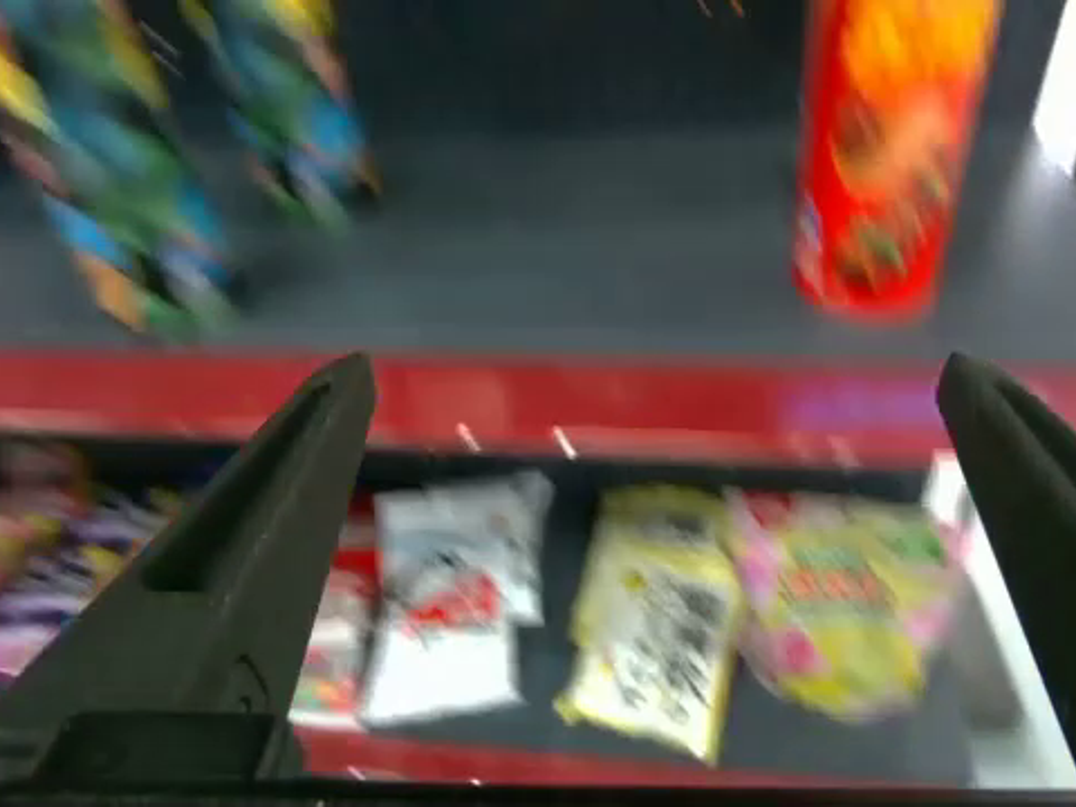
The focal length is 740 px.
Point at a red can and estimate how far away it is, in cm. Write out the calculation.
Location: (900, 52)
Endpoints: (803, 151), (965, 160)
Size in the image = sqrt((965 - 803)^2 + (160 - 151)^2) = 162 px
Physical size: about 6.1 cm
Depth = focal length * physical size / size in the image = 740 * 6.1 / 162 = 27.9 cm
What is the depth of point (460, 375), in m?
0.33
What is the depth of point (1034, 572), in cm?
9.5
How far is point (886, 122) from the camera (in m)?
0.28
